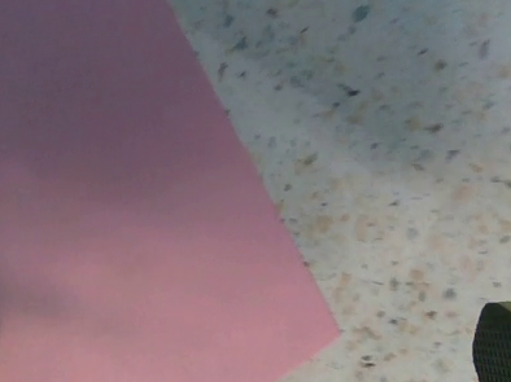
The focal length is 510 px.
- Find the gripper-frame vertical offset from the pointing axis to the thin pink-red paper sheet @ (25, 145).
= Up 29 mm.
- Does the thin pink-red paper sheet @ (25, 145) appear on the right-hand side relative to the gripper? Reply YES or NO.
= NO.
